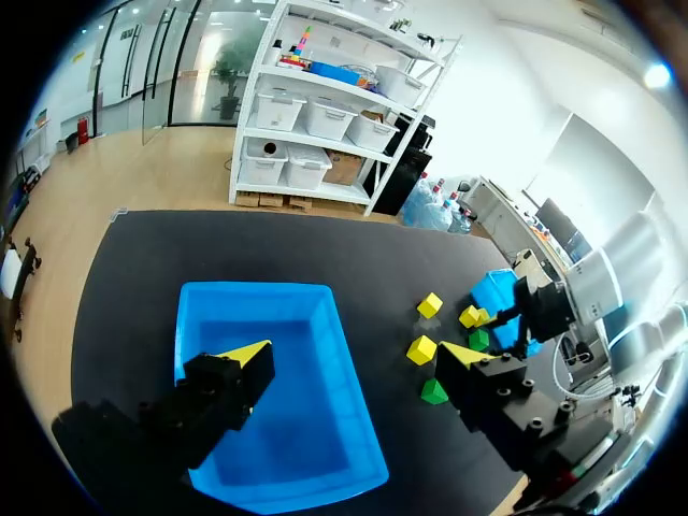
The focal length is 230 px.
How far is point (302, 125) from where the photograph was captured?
132.1 centimetres

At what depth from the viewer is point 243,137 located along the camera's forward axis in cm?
111.0

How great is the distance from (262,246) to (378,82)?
1553 mm

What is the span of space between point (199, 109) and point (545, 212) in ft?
14.87

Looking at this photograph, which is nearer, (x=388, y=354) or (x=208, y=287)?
(x=208, y=287)

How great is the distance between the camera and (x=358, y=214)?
1.89 metres

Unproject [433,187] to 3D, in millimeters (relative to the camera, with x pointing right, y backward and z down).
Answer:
(737, -1931, -697)

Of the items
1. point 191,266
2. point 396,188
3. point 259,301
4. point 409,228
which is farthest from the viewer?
point 396,188

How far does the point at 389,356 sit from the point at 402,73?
1.53m

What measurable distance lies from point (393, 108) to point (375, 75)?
356 millimetres

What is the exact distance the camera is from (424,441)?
231mm

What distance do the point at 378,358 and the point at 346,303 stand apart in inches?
3.83

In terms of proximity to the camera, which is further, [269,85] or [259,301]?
[269,85]

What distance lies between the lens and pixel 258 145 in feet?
3.97

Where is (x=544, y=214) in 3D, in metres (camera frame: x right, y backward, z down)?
(2.352, -2.019, -0.596)

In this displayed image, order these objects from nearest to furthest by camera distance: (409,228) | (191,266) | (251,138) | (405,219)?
(191,266) < (409,228) < (251,138) < (405,219)

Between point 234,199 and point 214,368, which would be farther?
point 234,199

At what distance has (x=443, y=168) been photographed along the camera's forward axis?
90.57 inches

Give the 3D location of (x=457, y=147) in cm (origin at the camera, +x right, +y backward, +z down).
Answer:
(115.5, -211.5, -128.8)

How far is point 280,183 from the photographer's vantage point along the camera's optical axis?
1.48 m

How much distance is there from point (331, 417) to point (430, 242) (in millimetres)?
489

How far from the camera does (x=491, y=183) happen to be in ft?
7.74

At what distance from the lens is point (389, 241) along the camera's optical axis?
19.81 inches
